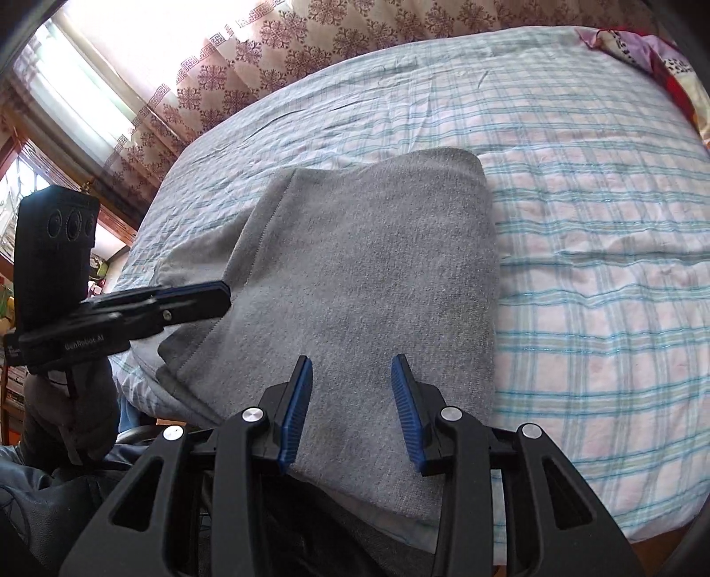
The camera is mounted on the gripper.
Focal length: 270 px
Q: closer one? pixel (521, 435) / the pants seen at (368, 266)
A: pixel (521, 435)
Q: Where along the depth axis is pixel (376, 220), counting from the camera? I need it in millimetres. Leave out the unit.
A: 188
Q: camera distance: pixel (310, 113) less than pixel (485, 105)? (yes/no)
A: no
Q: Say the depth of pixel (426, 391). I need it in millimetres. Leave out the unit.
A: 94
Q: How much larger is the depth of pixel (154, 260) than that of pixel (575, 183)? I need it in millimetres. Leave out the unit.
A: 340
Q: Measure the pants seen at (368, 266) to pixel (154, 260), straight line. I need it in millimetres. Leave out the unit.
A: 569
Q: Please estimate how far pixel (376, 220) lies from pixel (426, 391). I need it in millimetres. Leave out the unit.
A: 129
